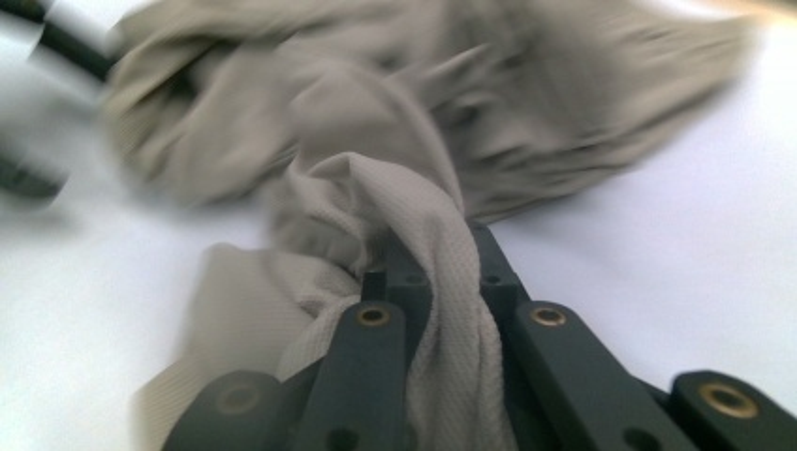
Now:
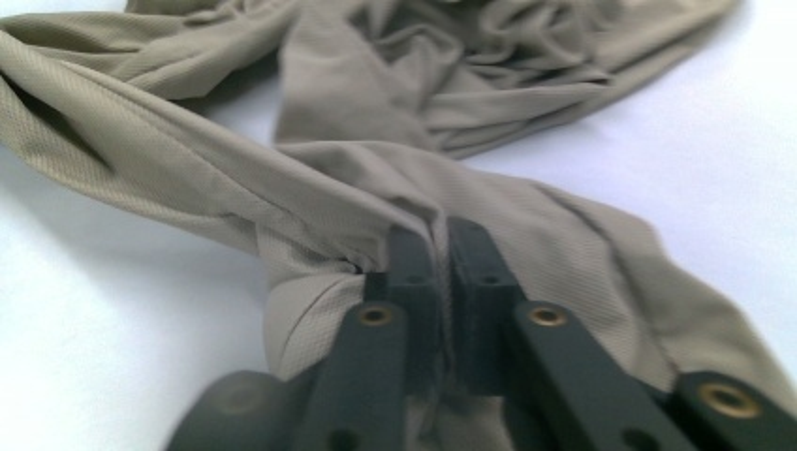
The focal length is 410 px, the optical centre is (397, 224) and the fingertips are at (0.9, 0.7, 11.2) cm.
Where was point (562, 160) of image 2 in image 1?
[575, 229]
